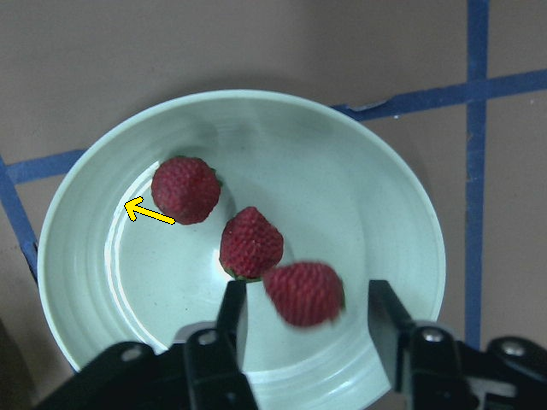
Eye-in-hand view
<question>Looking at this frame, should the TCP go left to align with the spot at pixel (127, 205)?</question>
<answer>yes</answer>
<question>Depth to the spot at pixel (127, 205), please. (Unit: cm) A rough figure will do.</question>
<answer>~19 cm</answer>
